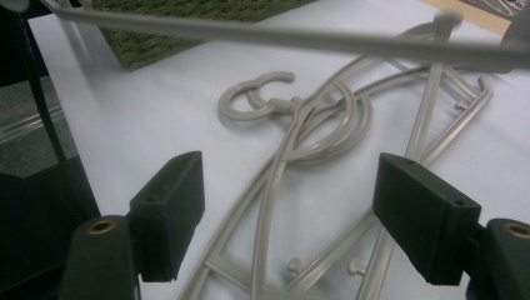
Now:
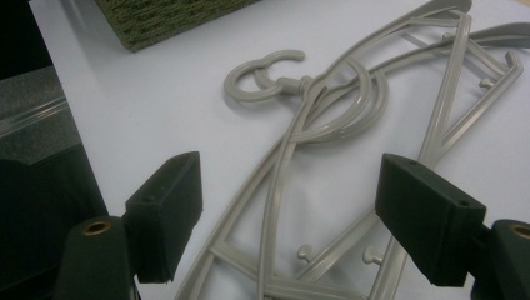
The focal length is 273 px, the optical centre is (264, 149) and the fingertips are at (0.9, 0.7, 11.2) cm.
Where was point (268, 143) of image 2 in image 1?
[260, 161]
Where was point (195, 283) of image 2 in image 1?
[191, 295]
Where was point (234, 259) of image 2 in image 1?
[228, 272]
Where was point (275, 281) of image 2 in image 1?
[267, 293]
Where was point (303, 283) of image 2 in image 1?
[292, 294]
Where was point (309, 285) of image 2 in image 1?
[298, 296]
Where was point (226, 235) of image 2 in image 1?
[221, 249]
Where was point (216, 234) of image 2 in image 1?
[211, 248]
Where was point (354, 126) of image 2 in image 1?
[341, 145]
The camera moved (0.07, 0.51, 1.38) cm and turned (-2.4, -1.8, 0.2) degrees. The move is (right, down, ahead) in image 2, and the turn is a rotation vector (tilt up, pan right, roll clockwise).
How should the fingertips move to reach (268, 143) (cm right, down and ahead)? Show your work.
Same point in image 1: (260, 161)
Lens distortion: small
Corrected for the turn = (260, 161) rotated by (2.4, 1.8, -0.2) degrees = (269, 150)
Disparity in y = 150 - 143 = 7 px, too small to triangulate
Estimated depth ≈ 23.3 cm
Right of the camera = (x - centre x) * depth / focal length = (268 - 264) * 23.3 / 273 = 0.3 cm
Down from the camera = (y - centre y) * depth / focal length = (143 - 149) * 23.3 / 273 = -0.5 cm
Offset = (right, down, depth) - fingertips = (0.3, -0.5, 23.3) - (0.9, 0.7, 11.2) = (-0.6, -1.2, 12.1) cm
Is that point where the fingertips would close? no
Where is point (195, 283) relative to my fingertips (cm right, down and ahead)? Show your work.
Same point in image 1: (191, 295)
Lens distortion: small
Corrected for the turn = (191, 295) rotated by (2.4, 1.8, -0.2) degrees = (202, 280)
Disparity in x = 202 - 195 = 7 px, too small to triangulate
Estimated depth ≈ 16.8 cm
Right of the camera = (x - centre x) * depth / focal length = (195 - 264) * 16.8 / 273 = -4.2 cm
Down from the camera = (y - centre y) * depth / focal length = (283 - 149) * 16.8 / 273 = 8.2 cm
Offset = (right, down, depth) - fingertips = (-4.2, 8.2, 16.8) - (0.9, 0.7, 11.2) = (-5.1, 7.5, 5.6) cm
Is that point where the fingertips would close? no
